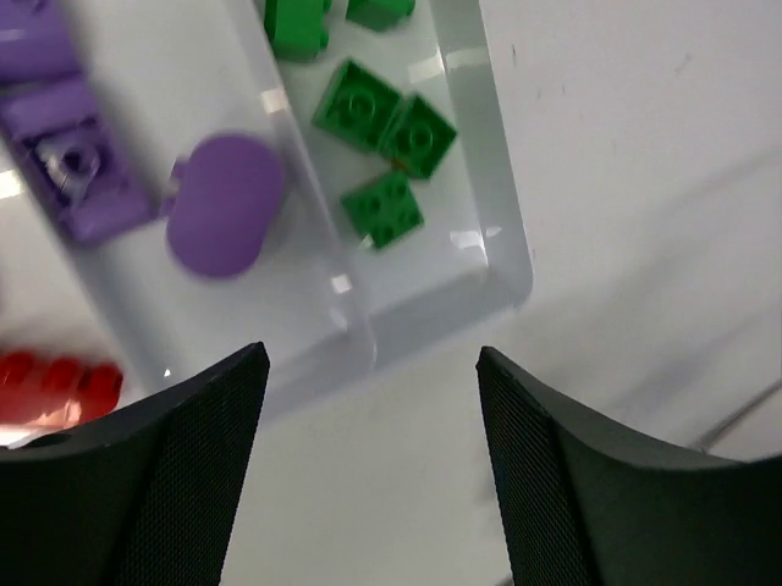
- What distance is the green brick located at x=381, y=208 from the camera at, in centimetres? Answer in a sentence.
- The green brick located at x=381, y=208 is at a depth of 24.0 cm.
